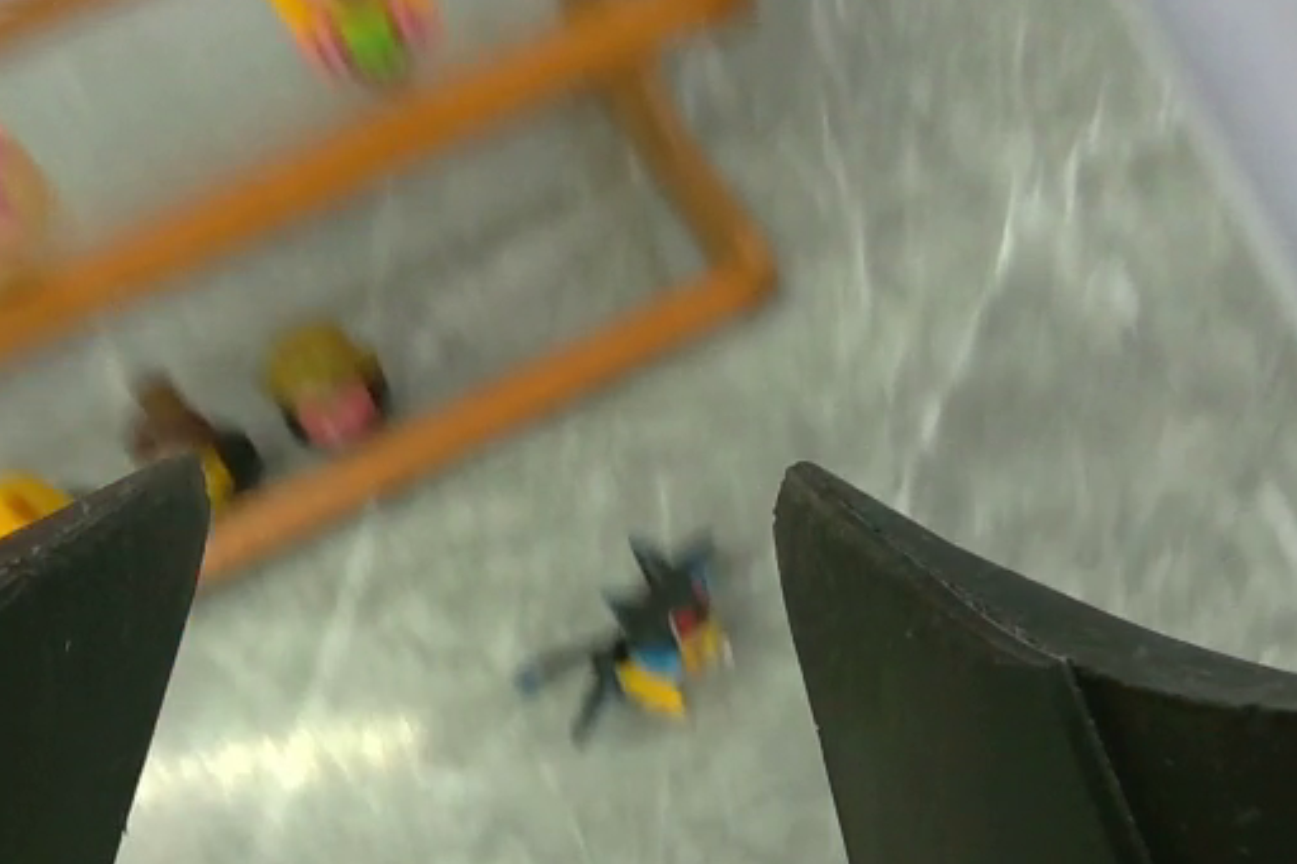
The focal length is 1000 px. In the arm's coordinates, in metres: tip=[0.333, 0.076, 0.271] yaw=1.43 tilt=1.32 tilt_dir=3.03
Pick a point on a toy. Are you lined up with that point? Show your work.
Toy: at (670, 639)
Where the gripper would land, going straight down: (611, 701)
Error right in the picture ≈ 0.024 m
Error up in the picture ≈ 0.013 m
Picture right, in the arm's axes = (cos(yaw), sin(yaw)) = (cos(1.43), sin(1.43)) = (0.140, 0.990)
Picture up, in the arm's axes = (-sin(yaw), cos(yaw)) = (-0.990, 0.140)
Move = error right × picture right + error up × picture up = 0.024 × (0.140, 0.990) + 0.013 × (-0.990, 0.140) = (-0.010, 0.026) m
New position = tip + move = (0.333, 0.076) + (-0.010, 0.026) = (0.323, 0.102) m
Distance to move = √((-0.010)² + 0.026²) = 0.028 m
Lined up (within 0.02 m)? 0.028 ≥ 0.02, so no
